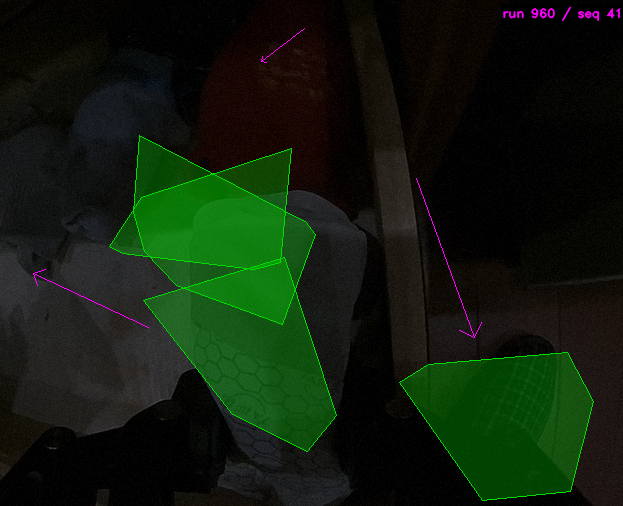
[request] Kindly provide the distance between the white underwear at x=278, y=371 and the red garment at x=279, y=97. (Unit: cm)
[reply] roughly 9.8 cm
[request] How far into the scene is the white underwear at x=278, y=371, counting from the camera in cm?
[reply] roughly 8.8 cm
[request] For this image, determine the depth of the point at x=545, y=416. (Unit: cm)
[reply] roughly 32.7 cm
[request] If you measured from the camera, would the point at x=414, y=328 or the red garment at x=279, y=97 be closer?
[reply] the point at x=414, y=328
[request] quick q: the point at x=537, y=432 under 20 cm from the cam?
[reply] no
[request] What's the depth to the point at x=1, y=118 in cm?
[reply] roughly 22.9 cm
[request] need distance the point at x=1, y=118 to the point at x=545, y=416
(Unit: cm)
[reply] roughly 61.2 cm
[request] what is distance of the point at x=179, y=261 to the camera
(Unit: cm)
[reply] roughly 18.8 cm
